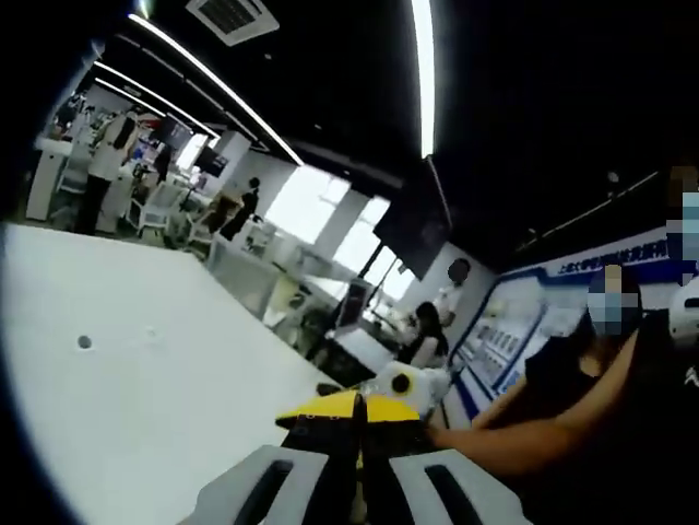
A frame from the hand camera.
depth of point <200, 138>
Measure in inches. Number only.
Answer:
172.7
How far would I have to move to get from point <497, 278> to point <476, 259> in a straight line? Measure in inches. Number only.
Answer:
24.3
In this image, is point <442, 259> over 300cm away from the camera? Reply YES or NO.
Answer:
YES
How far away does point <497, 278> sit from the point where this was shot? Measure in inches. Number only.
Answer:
162.1
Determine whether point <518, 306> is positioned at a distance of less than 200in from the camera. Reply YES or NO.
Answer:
YES
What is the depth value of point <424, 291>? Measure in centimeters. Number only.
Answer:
446.4
